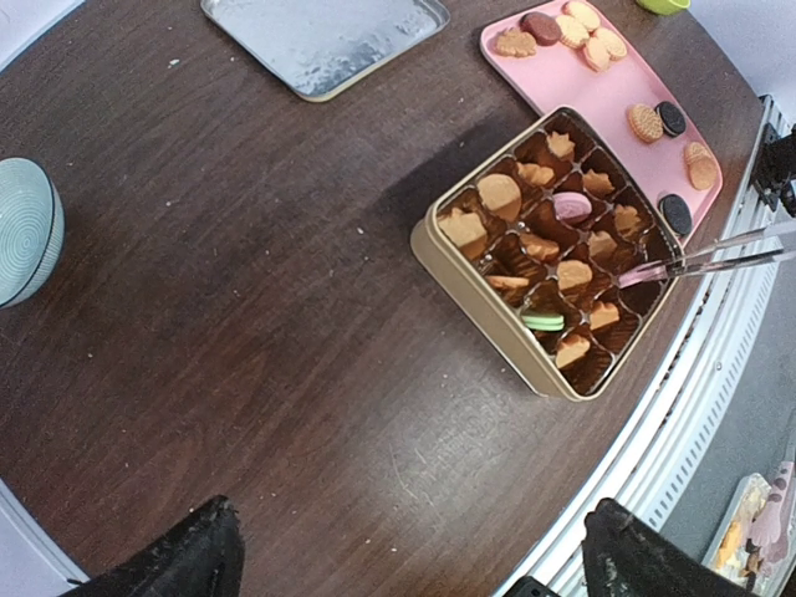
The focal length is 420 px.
Which thirds line would the pink tray at (554, 77) have to cross the centre of the frame to reach: right or left?
Answer:
Left
Suppose the pink cookie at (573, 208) is slid to the right in the camera's view while the gripper stays still. Relative to the gripper, is the pink cookie moving toward it or away from it?
Answer:
Away from it
If a pan meant to centre the pink cookie went the wrong way, which edge of the view would the pink cookie drift toward, right or left?
Answer:
Right
If something struck the pink tray at (554, 77) on its right as seen in the photo, would the pink tray at (554, 77) move toward the edge or the middle of the frame?
Answer:
The middle
